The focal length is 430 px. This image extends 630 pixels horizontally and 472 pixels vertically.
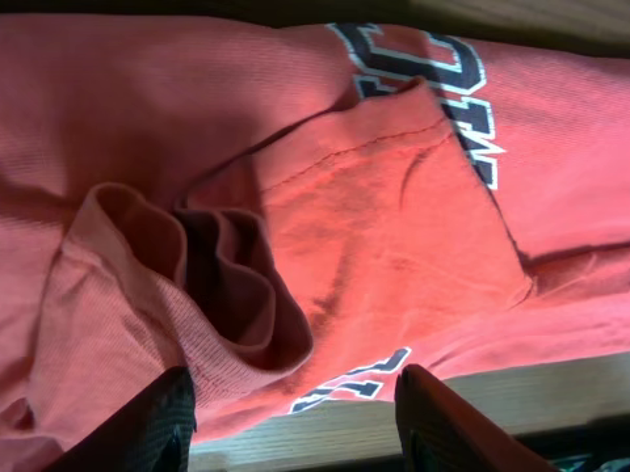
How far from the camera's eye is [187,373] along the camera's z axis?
8.9 cm

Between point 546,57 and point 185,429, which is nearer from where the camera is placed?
point 185,429

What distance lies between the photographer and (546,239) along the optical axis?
203 mm

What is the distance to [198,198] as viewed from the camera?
5.26 inches

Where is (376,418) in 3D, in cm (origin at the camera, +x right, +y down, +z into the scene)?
(3.7, 11.3, 26.4)

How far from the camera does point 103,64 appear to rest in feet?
0.353

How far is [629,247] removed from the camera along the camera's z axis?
0.228m

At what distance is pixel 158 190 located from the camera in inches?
5.16

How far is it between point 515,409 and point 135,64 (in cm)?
32.5

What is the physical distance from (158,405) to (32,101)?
0.087 meters

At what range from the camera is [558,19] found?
139 mm

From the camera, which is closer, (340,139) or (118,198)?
(118,198)

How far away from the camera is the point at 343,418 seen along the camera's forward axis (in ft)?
0.831

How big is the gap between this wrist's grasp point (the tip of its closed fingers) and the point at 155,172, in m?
0.076

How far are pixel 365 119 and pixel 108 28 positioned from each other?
0.077m

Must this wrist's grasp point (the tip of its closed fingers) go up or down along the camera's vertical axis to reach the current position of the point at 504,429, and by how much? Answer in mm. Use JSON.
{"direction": "down", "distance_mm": 113}

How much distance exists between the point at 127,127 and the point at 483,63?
0.111m

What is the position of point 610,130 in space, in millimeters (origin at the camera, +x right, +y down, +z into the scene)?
(113, -41, 167)

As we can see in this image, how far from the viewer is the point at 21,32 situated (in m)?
0.099

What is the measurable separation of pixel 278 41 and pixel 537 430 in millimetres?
363

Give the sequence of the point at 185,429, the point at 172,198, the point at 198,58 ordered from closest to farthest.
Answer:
1. the point at 185,429
2. the point at 198,58
3. the point at 172,198

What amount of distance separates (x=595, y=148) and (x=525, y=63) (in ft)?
0.183

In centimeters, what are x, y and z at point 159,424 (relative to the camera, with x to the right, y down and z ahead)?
(-2.7, 3.2, 7.1)

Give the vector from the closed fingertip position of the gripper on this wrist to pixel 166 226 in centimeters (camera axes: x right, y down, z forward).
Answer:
(-3.6, -3.7, 2.1)

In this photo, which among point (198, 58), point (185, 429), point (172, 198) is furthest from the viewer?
point (172, 198)

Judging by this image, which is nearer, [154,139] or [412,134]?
[154,139]

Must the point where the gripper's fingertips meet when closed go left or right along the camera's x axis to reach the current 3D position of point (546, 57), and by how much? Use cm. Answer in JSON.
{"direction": "right", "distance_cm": 8.1}
